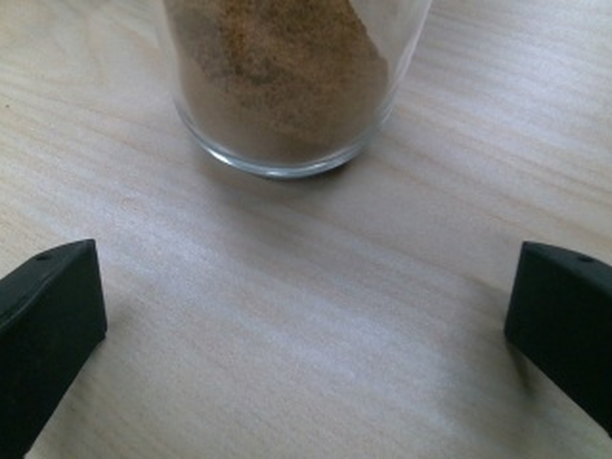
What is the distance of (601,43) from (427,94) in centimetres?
9.6

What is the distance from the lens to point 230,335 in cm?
12.4

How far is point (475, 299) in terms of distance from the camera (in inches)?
5.41

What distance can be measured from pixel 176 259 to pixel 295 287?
0.132ft

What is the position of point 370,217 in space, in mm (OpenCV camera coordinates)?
(22, -4, 149)

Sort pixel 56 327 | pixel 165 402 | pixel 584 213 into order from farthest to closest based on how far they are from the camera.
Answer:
pixel 584 213 > pixel 165 402 > pixel 56 327

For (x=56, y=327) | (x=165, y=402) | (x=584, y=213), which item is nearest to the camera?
(x=56, y=327)

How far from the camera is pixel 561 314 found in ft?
0.281

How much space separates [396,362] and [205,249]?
2.73 inches

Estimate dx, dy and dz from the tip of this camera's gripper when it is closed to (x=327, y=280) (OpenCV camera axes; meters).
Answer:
(0.009, 0.010, 0.023)

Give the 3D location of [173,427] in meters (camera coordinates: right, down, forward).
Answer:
(-0.036, 0.054, 0.110)

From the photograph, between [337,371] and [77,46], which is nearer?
[337,371]

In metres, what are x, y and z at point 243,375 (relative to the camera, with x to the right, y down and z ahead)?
(-0.018, 0.042, 0.119)

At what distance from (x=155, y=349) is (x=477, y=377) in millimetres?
95

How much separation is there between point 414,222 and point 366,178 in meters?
0.024

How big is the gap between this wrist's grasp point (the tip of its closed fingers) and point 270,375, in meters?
0.038

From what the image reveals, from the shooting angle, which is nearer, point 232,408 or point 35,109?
point 232,408

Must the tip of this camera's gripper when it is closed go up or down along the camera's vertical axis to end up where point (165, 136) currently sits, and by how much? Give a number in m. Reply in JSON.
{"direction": "up", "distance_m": 0.043}

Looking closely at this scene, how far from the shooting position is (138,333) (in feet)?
0.398

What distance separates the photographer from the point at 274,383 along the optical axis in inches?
4.68

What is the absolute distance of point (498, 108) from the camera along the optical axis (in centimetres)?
17.9

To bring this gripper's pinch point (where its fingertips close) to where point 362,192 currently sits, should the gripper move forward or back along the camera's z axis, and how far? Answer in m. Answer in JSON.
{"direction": "forward", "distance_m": 0.040}

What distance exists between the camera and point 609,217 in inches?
6.16

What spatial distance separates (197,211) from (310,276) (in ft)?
0.150

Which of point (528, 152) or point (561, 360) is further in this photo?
point (528, 152)

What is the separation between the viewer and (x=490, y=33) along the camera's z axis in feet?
0.658

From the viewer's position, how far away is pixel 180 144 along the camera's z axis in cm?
15.7
